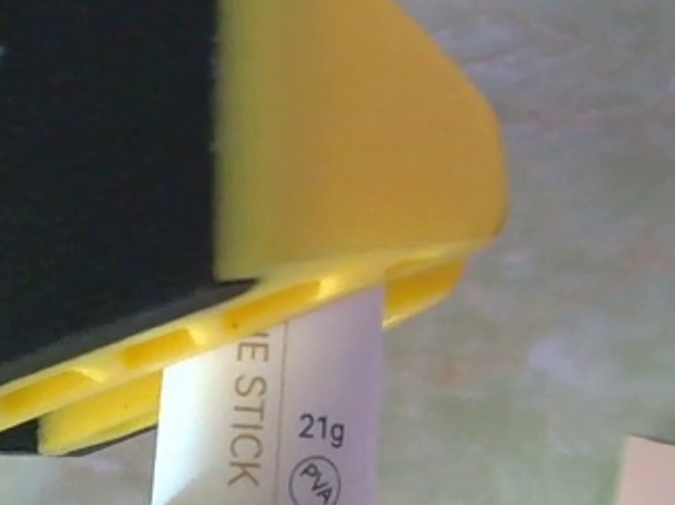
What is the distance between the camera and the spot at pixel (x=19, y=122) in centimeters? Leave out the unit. 6.1
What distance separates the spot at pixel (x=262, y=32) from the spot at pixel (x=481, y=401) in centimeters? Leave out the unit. 29.6
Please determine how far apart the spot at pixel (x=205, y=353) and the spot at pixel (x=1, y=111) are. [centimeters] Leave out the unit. 3.3
